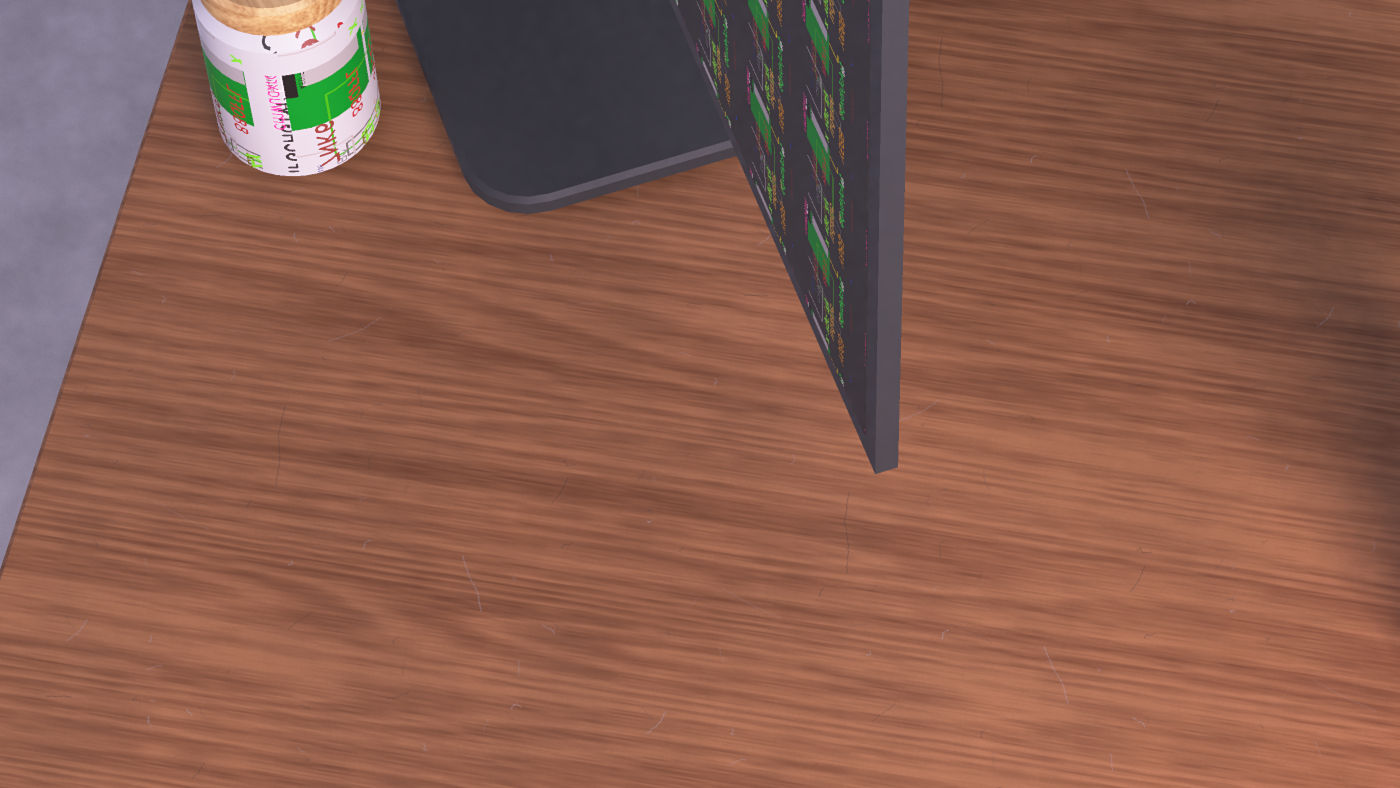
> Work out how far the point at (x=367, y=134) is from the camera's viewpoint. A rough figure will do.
1.5 meters
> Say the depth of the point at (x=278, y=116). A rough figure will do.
1.5 meters
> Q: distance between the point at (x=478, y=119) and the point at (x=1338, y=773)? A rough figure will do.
0.4 meters
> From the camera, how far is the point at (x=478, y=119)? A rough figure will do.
1.5 meters
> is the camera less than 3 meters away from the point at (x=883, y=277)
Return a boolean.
true
